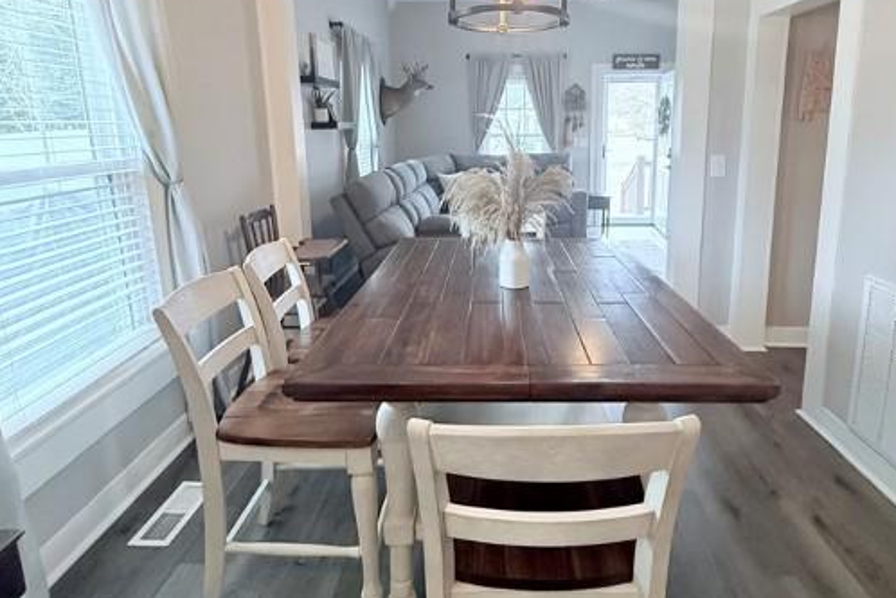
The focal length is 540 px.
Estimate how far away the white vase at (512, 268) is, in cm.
177.7
